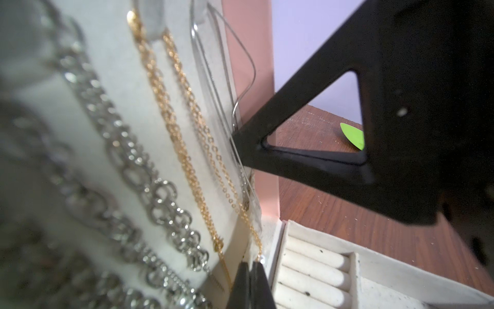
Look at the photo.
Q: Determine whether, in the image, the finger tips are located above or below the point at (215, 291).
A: In the image, the finger tips are above the point at (215, 291).
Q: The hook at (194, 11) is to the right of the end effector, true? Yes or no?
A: No.
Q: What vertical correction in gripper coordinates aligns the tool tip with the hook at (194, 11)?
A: Shift 0.106 m up.
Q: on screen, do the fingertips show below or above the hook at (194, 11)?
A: The fingertips appear below the hook at (194, 11) in the picture.
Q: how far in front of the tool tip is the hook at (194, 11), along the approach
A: Looks like 0.017 m.
